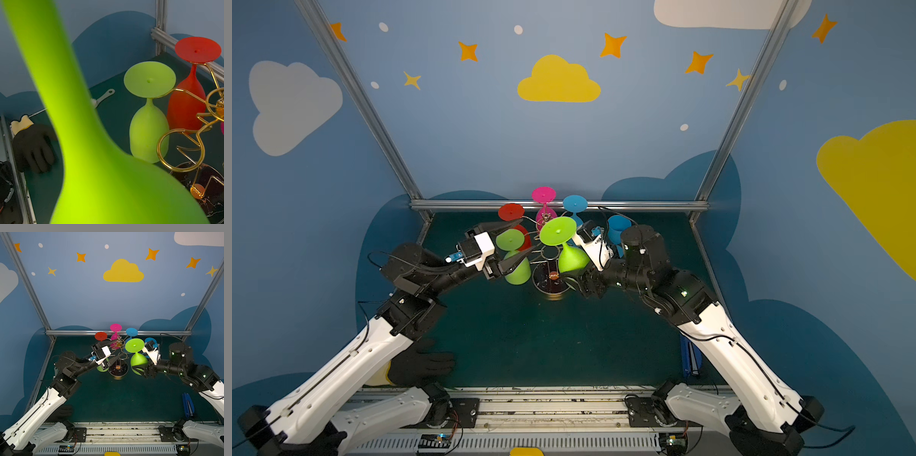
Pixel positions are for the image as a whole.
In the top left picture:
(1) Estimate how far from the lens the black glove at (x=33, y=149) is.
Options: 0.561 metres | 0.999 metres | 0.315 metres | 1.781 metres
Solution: 0.561 metres
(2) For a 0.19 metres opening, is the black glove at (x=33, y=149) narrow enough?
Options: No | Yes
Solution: Yes
